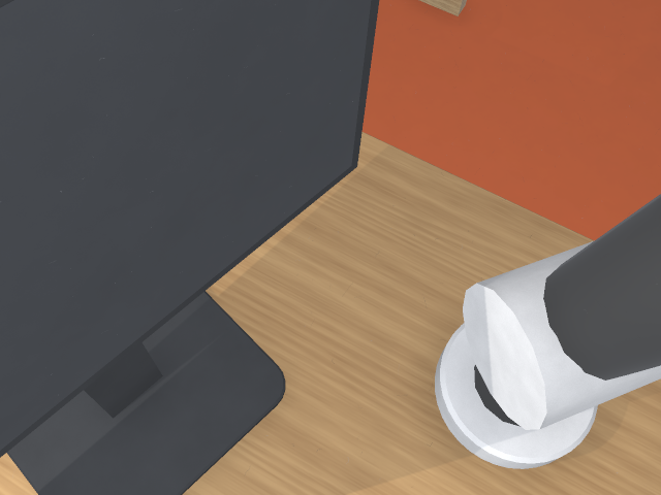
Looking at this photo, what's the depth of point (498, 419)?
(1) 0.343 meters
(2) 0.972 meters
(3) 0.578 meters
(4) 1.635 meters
(3) 0.578 meters
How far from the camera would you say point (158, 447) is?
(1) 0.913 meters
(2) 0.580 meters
(2) 0.580 meters
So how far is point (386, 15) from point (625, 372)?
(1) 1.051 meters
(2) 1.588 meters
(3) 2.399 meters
(2) 1.588 meters
